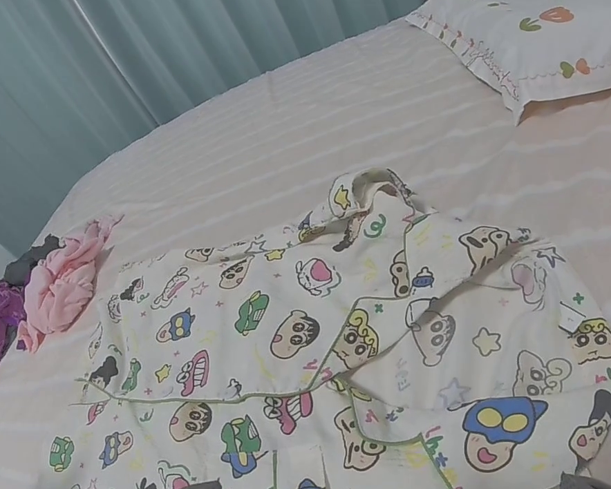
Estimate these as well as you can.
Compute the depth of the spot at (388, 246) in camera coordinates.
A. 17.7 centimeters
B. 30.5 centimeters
B. 30.5 centimeters
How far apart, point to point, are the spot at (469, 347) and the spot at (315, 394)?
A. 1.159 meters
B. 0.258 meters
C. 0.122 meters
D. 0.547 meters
C. 0.122 meters
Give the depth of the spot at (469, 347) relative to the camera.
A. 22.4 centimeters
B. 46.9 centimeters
A. 22.4 centimeters
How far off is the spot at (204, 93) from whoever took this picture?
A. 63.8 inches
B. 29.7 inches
A. 63.8 inches
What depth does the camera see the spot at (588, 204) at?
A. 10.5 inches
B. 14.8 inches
A. 10.5 inches
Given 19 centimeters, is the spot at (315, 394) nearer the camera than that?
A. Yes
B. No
B. No
